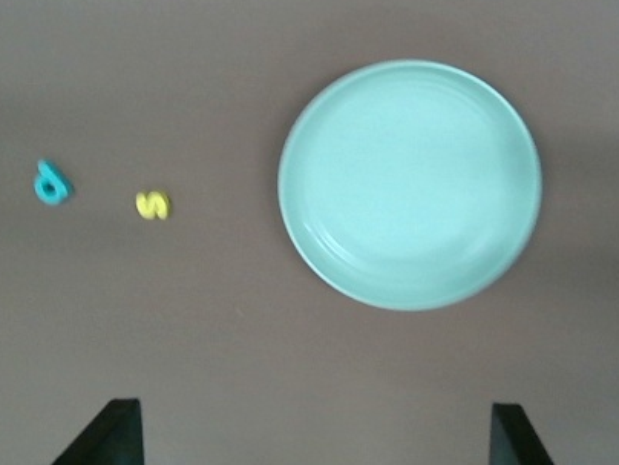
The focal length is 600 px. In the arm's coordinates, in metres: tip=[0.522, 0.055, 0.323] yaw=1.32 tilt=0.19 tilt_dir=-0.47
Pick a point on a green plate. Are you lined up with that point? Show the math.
Green plate: pixel (409, 183)
Going straight down, the gripper lands at: (359, 157)
Offset right in the image ≈ 0.039 m
Offset up in the image ≈ -0.021 m
Image right, in the arm's axes = (cos(yaw), sin(yaw)) = (cos(1.32), sin(1.32)) = (0.248, 0.969)
Image up, in the arm's axes = (-sin(yaw), cos(yaw)) = (-0.969, 0.248)
Move = offset right * image right + offset up * image up = 0.039 * (0.248, 0.969) + (-0.021) * (-0.969, 0.248) = (0.030, 0.033) m
Target = tip + move = (0.522, 0.055) + (0.030, 0.033) = (0.552, 0.088) m
Length of the move = sqrt(0.030^2 + 0.033^2) = 0.045 m
Lined up (within 0.02 m)? 0.045 >= 0.02, so no
